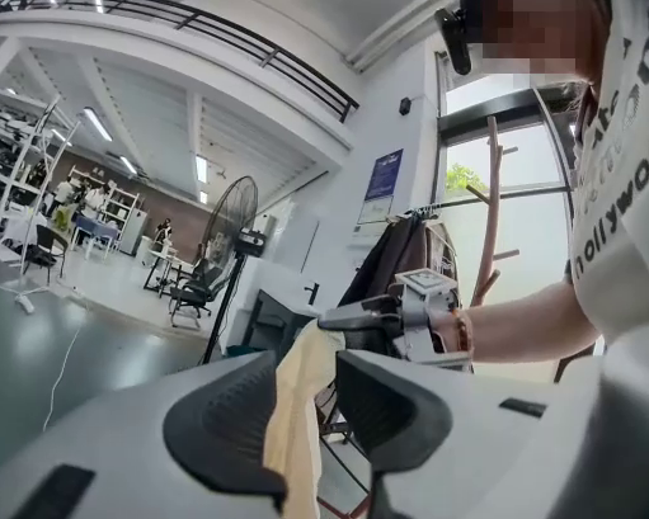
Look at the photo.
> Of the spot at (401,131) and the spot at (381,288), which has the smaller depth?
the spot at (381,288)
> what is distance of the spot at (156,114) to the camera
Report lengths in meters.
2.00 metres
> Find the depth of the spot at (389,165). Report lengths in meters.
1.47 metres
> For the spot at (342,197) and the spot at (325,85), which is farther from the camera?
the spot at (325,85)
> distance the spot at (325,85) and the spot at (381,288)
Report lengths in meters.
3.02 metres
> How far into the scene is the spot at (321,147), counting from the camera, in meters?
2.02 metres
